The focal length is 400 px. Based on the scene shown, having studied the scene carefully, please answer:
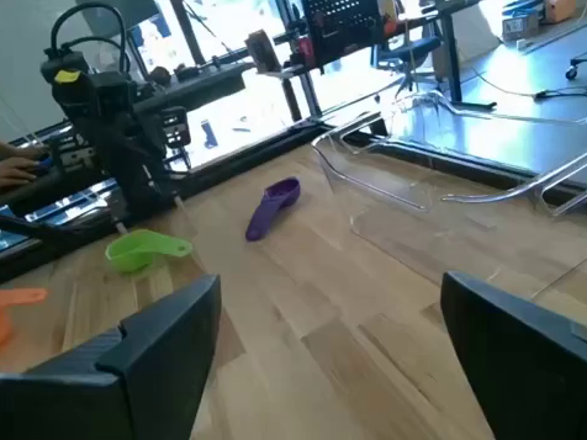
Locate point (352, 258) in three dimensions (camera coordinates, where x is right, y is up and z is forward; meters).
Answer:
(0.061, -0.040, 0.417)

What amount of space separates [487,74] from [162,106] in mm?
3172

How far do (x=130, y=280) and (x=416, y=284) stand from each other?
369 millimetres

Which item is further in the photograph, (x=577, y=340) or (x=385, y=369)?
(x=385, y=369)

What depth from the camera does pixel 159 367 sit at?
7.0 centimetres

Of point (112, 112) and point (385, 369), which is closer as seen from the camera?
point (385, 369)

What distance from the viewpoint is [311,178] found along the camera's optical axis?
64.2cm

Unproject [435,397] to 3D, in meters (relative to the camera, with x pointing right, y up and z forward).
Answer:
(0.092, -0.115, 0.256)

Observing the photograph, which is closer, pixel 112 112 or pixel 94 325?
pixel 94 325

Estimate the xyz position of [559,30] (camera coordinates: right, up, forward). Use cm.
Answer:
(245.9, 175.7, 365.2)

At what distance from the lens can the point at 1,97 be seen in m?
2.961

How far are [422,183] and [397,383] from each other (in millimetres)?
296

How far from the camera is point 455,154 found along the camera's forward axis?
509mm

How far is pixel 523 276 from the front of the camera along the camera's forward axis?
31.8cm

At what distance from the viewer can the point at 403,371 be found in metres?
0.280

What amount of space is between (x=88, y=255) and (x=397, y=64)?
3.377 meters

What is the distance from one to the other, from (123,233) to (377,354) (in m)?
0.531

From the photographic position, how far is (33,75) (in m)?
2.979

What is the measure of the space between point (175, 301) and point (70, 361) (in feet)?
0.085

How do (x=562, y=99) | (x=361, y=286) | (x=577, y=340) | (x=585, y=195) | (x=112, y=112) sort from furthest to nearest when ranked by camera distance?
1. (x=562, y=99)
2. (x=112, y=112)
3. (x=361, y=286)
4. (x=585, y=195)
5. (x=577, y=340)

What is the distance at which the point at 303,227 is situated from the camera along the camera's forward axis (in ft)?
1.661

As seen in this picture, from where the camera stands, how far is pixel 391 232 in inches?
17.13

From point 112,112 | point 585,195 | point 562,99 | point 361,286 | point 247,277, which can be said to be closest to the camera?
point 585,195
